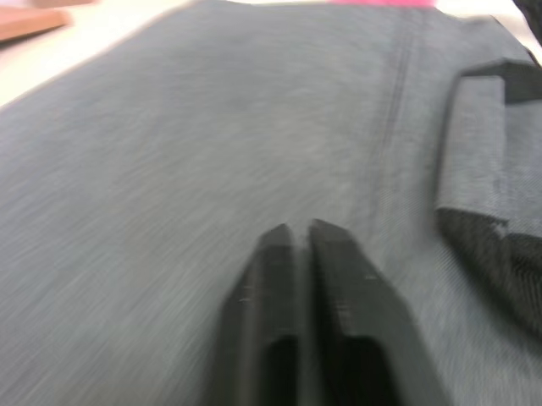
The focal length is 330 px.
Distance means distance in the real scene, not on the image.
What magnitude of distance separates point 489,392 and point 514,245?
0.04 metres

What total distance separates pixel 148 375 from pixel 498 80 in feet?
0.56

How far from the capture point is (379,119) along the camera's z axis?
139 millimetres

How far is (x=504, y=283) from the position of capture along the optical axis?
0.270 feet

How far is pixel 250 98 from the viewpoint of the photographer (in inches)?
5.97

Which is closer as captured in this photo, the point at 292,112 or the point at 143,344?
the point at 143,344

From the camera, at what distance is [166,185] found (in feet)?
0.38

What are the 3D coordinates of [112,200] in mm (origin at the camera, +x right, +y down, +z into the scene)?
(-53, -1, 111)

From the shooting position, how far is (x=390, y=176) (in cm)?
11.6

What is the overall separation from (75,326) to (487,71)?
0.19m

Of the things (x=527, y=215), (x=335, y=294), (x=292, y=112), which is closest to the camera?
(x=335, y=294)

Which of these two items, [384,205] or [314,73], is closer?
[384,205]

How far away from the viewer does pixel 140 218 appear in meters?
0.10

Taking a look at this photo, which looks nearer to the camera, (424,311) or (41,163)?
(424,311)

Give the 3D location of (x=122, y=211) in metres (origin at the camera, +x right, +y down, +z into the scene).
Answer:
(-0.048, 0.003, 0.107)

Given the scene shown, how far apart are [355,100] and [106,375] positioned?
136 millimetres

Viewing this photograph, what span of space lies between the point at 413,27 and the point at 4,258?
9.11 inches

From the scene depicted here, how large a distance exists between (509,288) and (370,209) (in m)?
0.04

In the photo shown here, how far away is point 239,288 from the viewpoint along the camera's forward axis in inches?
2.74

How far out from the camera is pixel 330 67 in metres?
0.17

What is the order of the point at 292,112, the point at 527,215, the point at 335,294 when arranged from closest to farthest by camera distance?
the point at 335,294
the point at 527,215
the point at 292,112

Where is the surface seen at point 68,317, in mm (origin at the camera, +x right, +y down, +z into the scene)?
(-51, 29, 82)

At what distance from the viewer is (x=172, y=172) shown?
119 millimetres
